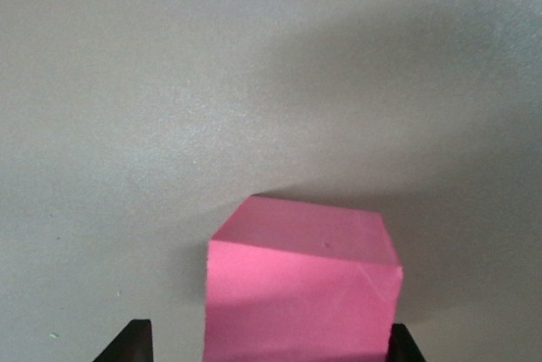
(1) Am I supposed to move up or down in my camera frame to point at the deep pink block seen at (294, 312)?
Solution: up
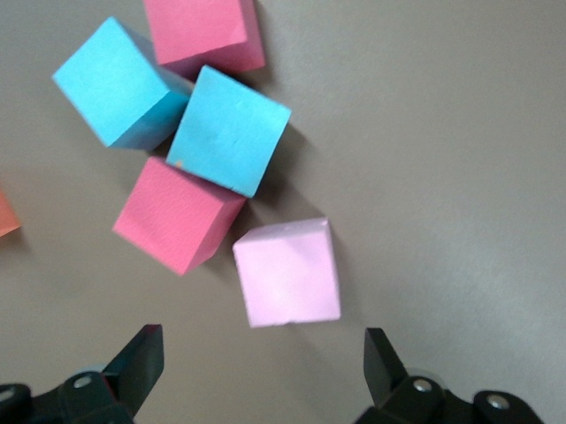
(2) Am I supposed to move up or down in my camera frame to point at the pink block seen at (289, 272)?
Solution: up
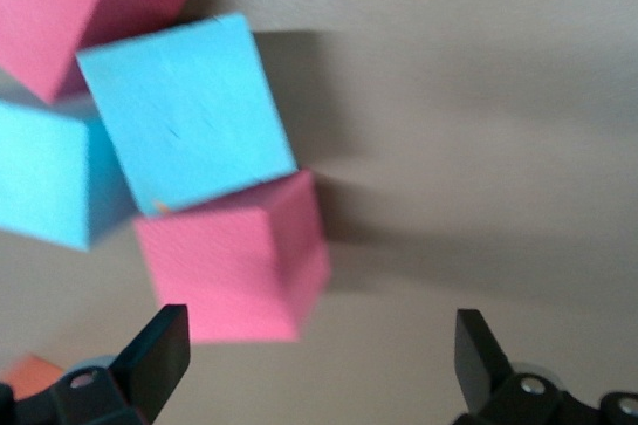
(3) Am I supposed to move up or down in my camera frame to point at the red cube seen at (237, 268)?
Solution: up
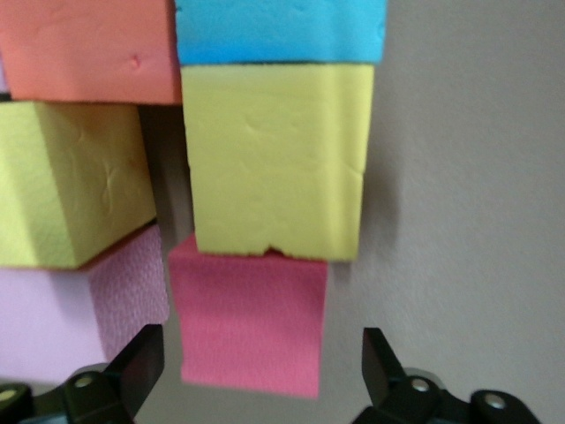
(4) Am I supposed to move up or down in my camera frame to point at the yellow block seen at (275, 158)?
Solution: up
